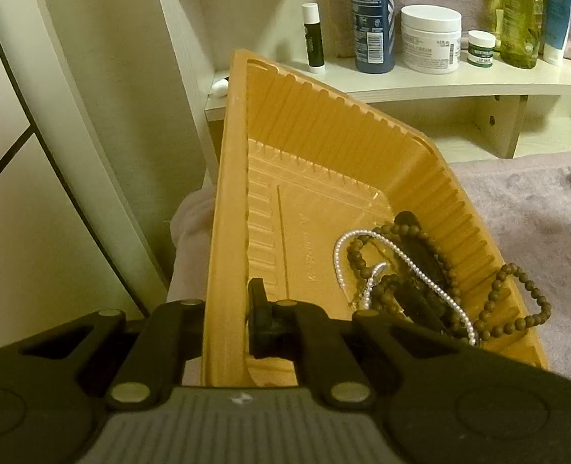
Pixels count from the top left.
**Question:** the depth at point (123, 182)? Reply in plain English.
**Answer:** From where the picture was taken, point (123, 182) is about 478 millimetres away.

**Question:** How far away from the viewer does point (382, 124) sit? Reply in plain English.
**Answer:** The estimated depth of point (382, 124) from the camera is 305 millimetres.

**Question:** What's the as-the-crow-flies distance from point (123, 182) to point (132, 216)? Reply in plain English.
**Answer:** Point (123, 182) and point (132, 216) are 50 millimetres apart.

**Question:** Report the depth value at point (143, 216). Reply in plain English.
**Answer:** From the viewpoint of this photo, point (143, 216) is 525 millimetres away.

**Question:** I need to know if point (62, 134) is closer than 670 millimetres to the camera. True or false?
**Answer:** true

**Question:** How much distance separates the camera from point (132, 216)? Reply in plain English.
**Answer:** The range from the camera to point (132, 216) is 492 millimetres.

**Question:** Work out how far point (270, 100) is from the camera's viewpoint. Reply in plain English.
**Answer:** From the viewpoint of this photo, point (270, 100) is 266 millimetres away.

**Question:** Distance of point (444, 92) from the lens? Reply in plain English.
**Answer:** Judging by eye, point (444, 92) is 308 millimetres from the camera.

